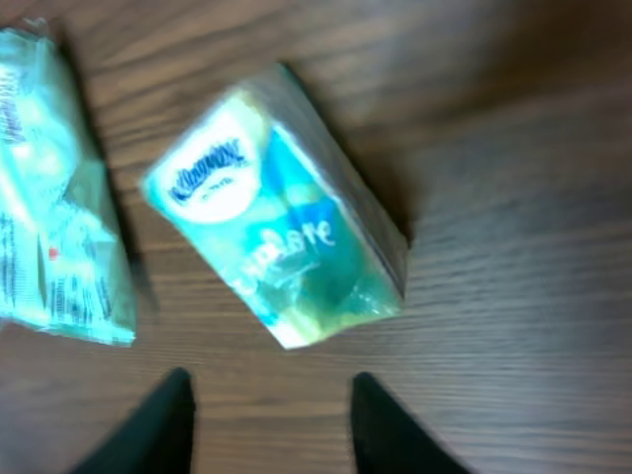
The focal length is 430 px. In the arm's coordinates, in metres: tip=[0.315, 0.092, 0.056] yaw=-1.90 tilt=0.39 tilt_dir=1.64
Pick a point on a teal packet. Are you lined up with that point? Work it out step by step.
Teal packet: at (256, 186)
Going straight down, the gripper lands at: (319, 309)
Gap right in the image ≈ -0.019 m
Gap up in the image ≈ 0.033 m
Image right, in the arm's axes = (cos(yaw), sin(yaw)) = (cos(-1.90), sin(-1.90)) = (-0.323, -0.946)
Image up, in the arm's axes = (-sin(yaw), cos(yaw)) = (0.946, -0.323)
Move = gap right × image right + gap up × image up = -0.019 × (-0.323, -0.946) + 0.033 × (0.946, -0.323) = (0.037, 0.007) m
Goal = tip + move = (0.315, 0.092) + (0.037, 0.007) = (0.352, 0.099) m
Length of the move = √(0.037² + 0.007²) = 0.038 m
Lined up (within 0.02 m)? 0.038 ≥ 0.02, so no
